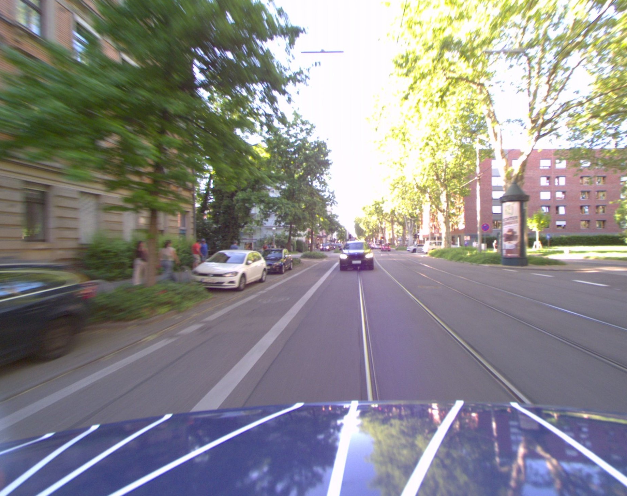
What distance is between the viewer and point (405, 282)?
41.6ft

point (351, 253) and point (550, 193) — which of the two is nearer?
point (351, 253)

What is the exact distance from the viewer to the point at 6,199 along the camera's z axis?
11.0 metres

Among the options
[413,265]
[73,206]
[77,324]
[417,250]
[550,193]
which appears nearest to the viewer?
[77,324]

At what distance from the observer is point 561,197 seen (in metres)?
57.0

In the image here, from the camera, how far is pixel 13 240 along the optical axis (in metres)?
11.2

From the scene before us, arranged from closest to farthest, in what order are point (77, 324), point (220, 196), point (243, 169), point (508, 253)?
point (77, 324) → point (243, 169) → point (508, 253) → point (220, 196)

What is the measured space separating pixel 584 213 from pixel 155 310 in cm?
7717

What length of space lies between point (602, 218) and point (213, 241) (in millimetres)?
73652

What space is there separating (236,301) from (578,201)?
7383 cm

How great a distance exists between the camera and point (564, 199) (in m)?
57.0

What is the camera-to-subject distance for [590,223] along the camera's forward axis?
56560 millimetres

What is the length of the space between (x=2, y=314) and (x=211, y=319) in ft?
13.1

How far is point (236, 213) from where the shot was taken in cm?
2659

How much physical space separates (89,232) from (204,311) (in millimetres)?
8490

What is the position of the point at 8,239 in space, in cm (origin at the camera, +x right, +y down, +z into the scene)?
(-929, -26, 1103)

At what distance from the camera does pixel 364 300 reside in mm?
8894

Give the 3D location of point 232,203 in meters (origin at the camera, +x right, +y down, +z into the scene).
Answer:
(-5.59, -3.16, 23.27)

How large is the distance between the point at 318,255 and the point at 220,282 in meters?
24.1

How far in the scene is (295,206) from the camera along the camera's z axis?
22.4 metres

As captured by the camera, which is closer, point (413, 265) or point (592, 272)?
point (592, 272)

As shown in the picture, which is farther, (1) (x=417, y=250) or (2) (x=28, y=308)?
(1) (x=417, y=250)

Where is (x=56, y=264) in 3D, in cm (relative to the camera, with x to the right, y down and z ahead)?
(-911, 60, 1261)
